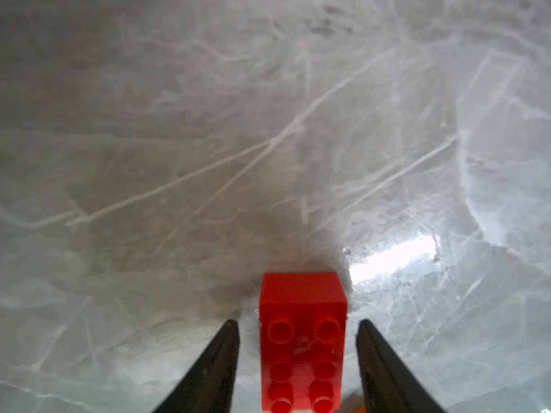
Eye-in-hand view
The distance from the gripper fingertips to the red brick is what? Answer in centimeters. Around 1.2 cm.
